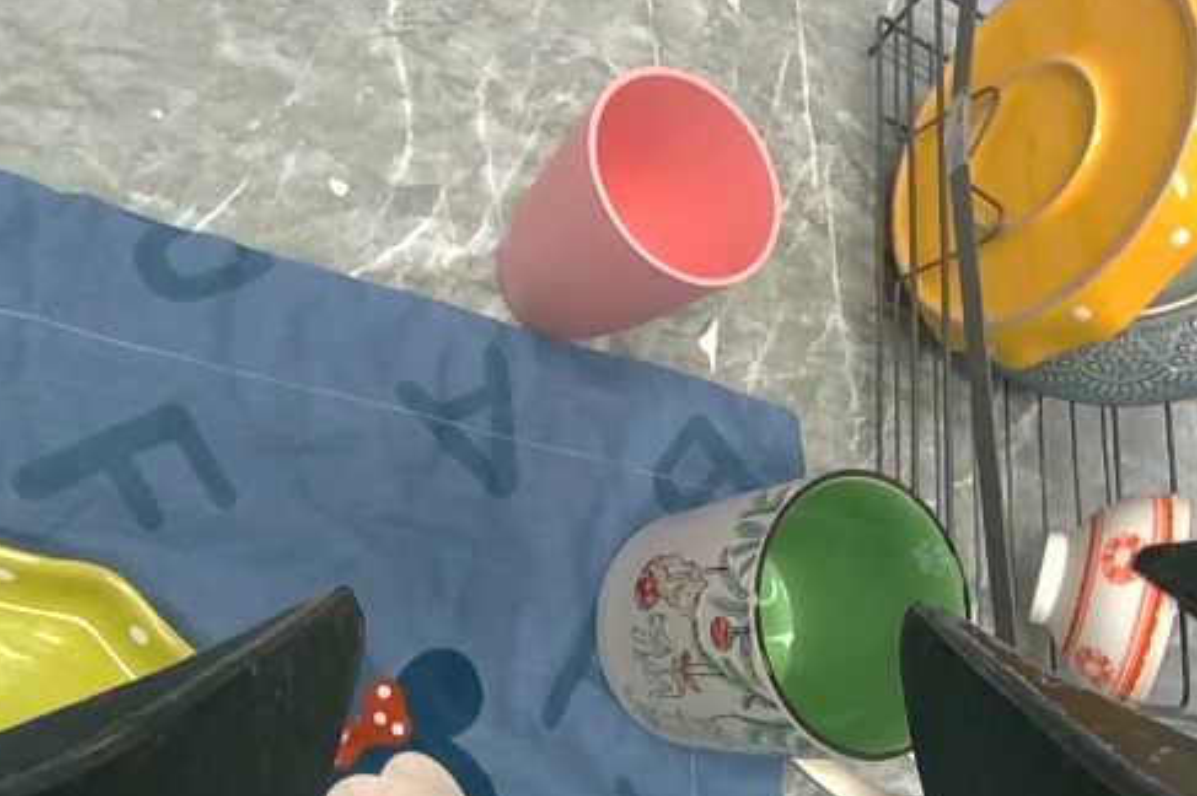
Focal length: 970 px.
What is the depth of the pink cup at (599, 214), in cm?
38.1
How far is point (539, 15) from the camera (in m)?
0.43
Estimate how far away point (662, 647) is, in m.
0.35
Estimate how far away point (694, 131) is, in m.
0.35
